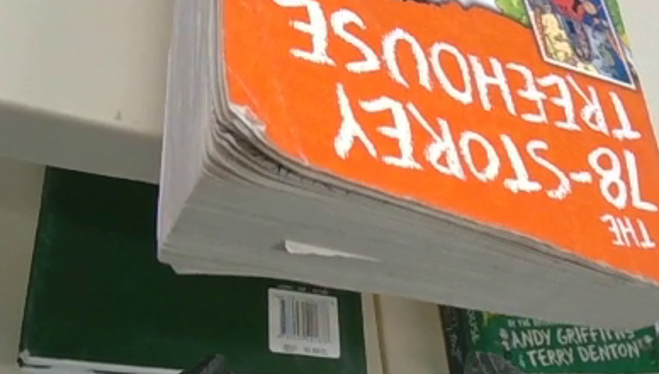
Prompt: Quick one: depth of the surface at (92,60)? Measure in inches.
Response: approximately 7.4 inches

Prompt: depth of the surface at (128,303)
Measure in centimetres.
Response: approximately 31.3 centimetres

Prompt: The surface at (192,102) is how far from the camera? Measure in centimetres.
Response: approximately 13.9 centimetres

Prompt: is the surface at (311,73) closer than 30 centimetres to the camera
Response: yes

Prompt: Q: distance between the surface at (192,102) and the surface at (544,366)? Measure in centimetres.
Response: approximately 33.1 centimetres

